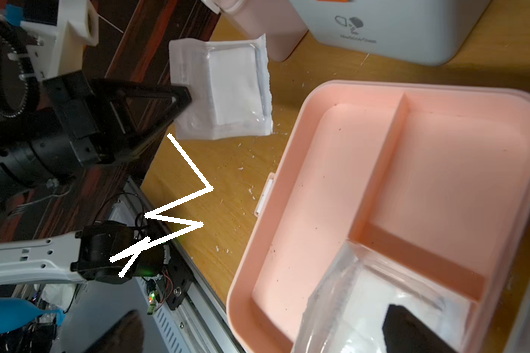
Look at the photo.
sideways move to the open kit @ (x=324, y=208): Right by 5.4 cm
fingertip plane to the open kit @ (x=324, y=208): 12.1 cm
